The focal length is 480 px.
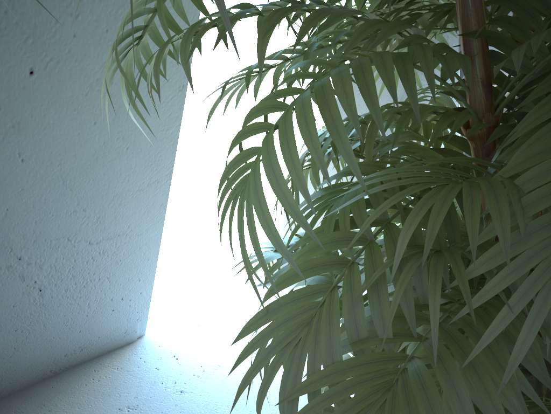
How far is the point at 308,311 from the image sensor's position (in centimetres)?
38

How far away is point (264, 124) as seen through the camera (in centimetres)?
42

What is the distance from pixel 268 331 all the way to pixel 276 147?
1.86 metres

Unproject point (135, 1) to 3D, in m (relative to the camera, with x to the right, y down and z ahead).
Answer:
(-0.15, -0.22, 0.51)

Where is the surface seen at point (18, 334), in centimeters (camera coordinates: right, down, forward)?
(-93, 46, 173)

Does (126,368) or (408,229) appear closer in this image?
(408,229)

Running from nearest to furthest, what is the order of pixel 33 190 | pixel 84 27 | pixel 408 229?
pixel 408 229 < pixel 84 27 < pixel 33 190

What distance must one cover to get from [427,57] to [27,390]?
86.7 inches

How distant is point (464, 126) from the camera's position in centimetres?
53

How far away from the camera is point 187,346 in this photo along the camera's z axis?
2.20 meters

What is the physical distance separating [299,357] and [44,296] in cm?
155

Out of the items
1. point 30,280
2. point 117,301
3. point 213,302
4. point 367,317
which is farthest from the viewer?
point 213,302

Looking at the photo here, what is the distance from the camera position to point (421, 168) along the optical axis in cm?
39

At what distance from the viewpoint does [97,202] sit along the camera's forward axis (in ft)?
4.85

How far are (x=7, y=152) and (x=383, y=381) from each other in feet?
3.74

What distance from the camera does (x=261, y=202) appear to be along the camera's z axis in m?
0.37

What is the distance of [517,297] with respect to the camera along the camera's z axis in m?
0.31

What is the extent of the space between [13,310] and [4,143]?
0.73 meters

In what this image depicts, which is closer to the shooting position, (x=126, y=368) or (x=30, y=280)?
(x=30, y=280)

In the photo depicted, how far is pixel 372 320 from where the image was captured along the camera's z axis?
379 mm

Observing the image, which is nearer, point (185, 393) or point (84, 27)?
point (84, 27)

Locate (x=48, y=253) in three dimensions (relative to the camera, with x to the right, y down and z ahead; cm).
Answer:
(-72, 15, 152)

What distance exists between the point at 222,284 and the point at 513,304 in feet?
8.23
